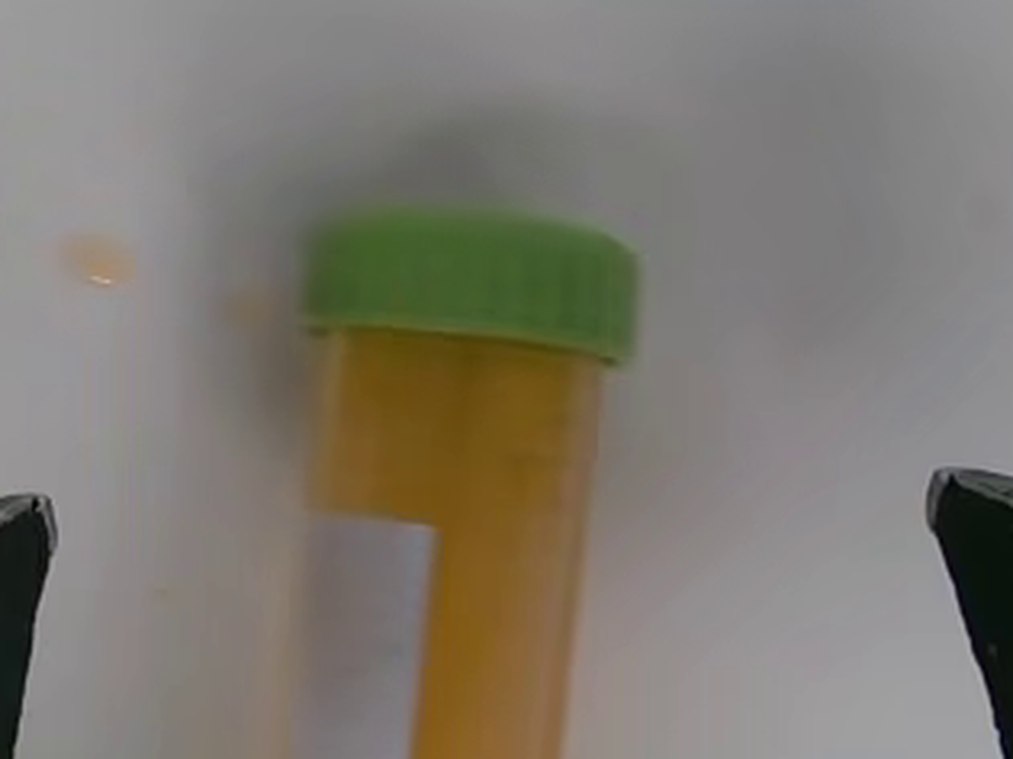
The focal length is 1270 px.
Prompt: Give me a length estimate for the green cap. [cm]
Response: 3.3 centimeters

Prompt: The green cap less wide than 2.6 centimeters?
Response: yes

